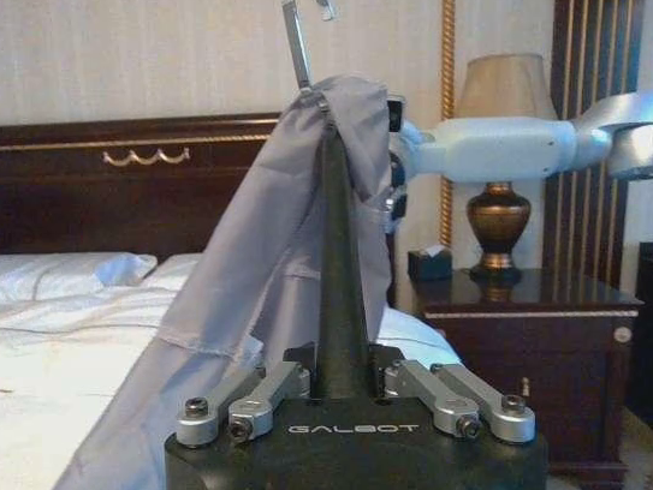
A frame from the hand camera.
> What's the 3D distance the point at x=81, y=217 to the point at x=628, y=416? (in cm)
Close to 231.5 centimetres.
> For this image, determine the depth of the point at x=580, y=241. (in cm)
Roughly 185.3 centimetres from the viewpoint.
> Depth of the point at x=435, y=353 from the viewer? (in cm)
92.4 centimetres, roughly.
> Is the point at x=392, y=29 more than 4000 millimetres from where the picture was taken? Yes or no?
no
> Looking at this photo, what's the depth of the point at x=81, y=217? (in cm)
It's roughly 188.4 centimetres from the lens.
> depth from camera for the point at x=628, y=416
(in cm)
The point at x=628, y=416 sits about 187.4 centimetres away.
